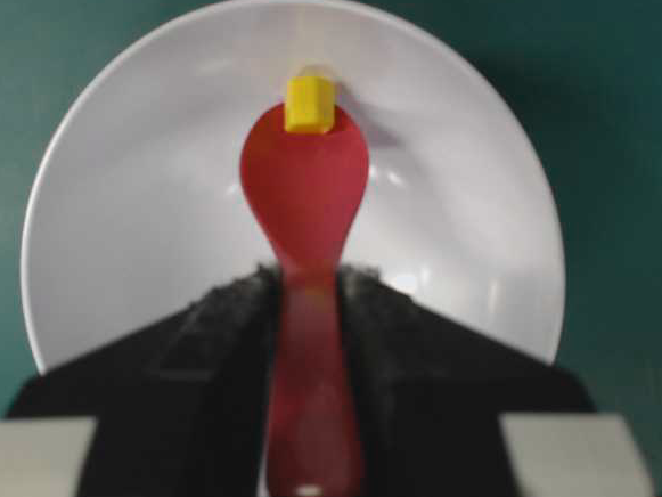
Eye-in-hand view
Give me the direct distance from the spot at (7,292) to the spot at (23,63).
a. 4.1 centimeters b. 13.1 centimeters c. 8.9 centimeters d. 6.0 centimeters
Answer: c.
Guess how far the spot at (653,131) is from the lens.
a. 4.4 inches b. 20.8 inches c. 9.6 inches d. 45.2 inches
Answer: c.
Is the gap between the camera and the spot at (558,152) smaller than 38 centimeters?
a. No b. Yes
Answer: b.
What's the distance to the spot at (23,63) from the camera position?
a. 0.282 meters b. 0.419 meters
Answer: a.
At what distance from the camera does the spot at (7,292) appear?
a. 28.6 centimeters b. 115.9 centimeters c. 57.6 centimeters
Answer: a.
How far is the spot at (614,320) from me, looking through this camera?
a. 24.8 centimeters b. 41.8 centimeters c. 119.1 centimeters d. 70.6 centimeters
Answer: a.
